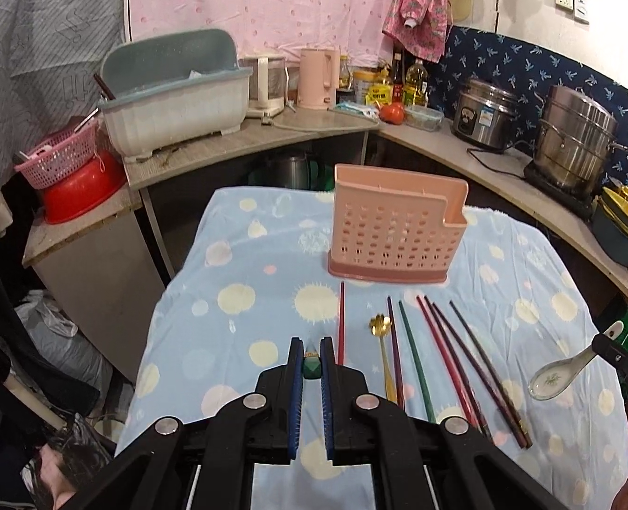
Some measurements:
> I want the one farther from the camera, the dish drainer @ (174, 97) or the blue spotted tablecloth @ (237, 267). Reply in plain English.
The dish drainer is further.
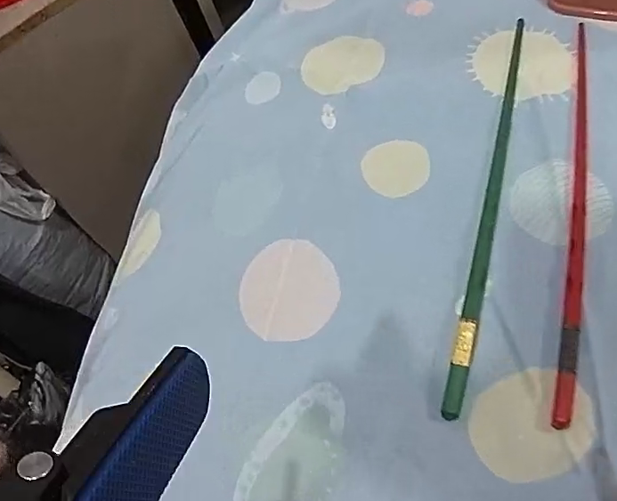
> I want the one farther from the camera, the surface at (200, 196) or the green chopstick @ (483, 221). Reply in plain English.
The surface at (200, 196) is further.
